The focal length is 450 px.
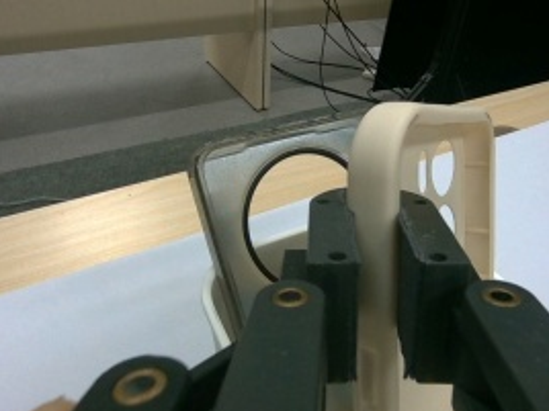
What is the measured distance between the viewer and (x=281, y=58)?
7.269 ft

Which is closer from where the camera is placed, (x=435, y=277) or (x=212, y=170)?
(x=435, y=277)

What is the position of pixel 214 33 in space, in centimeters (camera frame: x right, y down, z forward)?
(-20.4, -59.5, 156.1)

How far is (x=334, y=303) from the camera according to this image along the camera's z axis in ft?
0.258

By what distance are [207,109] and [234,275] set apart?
1.749m

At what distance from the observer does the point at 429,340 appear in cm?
7.7

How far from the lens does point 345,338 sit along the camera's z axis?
3.19 inches

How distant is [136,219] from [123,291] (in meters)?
0.088

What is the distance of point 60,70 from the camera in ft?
6.720

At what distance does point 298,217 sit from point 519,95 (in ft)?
1.328

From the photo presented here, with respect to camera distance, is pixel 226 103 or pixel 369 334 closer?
pixel 369 334

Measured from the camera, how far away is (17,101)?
183.3cm

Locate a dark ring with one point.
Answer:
[244,215]

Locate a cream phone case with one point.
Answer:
(431, 156)

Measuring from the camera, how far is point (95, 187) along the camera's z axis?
1429mm

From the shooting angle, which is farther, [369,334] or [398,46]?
[398,46]

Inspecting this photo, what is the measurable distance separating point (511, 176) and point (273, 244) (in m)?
0.289

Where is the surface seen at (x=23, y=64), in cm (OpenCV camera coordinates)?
(-108.7, -62.1, 207.6)

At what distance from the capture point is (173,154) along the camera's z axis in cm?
157.5
